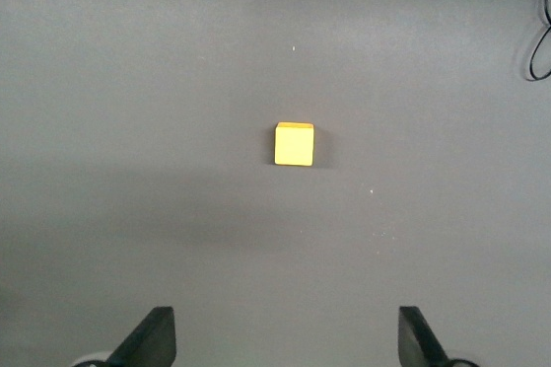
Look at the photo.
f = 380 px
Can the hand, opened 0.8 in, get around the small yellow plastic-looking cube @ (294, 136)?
no
